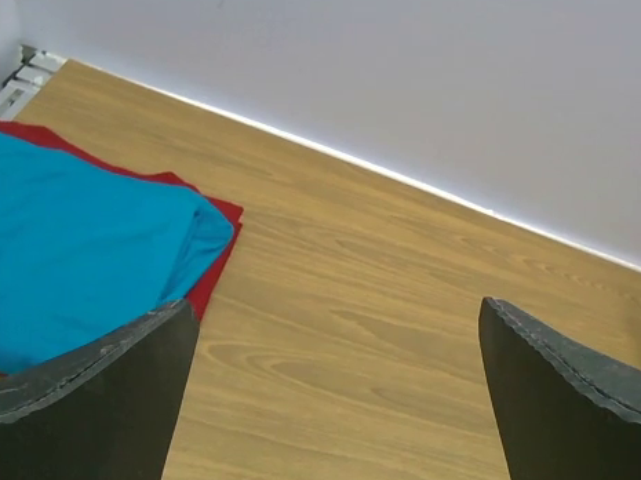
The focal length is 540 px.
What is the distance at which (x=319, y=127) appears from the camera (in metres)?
0.68

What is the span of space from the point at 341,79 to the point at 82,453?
58.5cm

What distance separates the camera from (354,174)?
0.69 meters

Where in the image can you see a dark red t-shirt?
[207,283]

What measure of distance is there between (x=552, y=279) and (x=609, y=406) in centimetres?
65.9

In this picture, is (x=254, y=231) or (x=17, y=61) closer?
(x=254, y=231)

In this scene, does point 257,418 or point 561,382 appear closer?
point 561,382

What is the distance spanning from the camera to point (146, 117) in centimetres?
62.6

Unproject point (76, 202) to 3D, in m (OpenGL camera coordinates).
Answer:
(-0.210, 0.032, -0.480)

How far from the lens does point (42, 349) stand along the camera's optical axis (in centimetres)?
39.2

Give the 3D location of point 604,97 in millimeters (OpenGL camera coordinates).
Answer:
(323, 163, -593)

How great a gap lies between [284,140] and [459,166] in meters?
0.23

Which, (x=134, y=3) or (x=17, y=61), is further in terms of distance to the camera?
(x=17, y=61)

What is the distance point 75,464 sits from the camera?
0.294 feet

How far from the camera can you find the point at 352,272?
0.58 m

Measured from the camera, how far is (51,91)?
605 millimetres

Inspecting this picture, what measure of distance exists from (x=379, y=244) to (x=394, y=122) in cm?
15.8

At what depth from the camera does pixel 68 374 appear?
0.10 m
